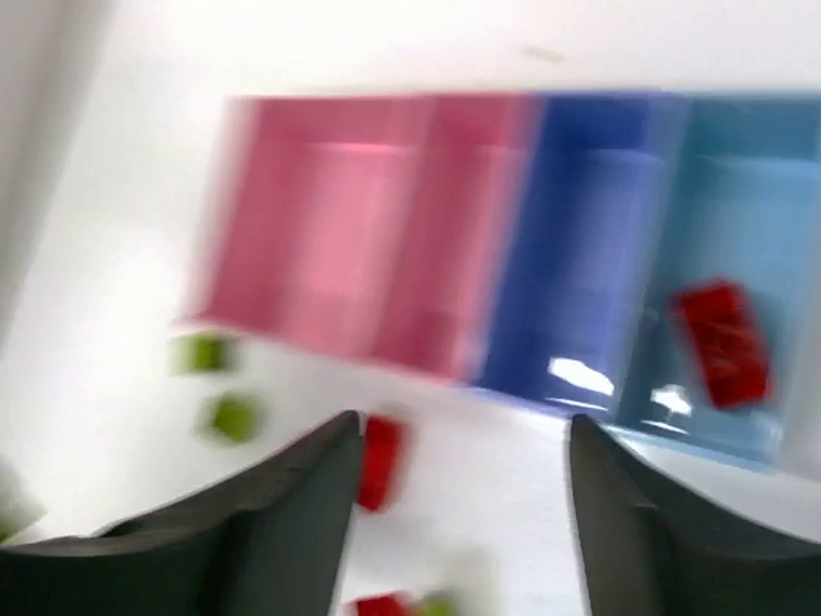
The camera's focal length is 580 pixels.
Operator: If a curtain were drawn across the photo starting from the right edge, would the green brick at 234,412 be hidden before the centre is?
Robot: No.
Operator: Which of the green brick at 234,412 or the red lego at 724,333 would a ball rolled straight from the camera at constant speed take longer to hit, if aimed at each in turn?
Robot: The green brick.
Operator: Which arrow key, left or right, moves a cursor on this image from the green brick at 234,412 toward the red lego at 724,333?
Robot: Right.
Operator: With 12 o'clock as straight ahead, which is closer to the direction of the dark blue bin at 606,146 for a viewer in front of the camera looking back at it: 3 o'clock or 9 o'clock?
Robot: 9 o'clock.
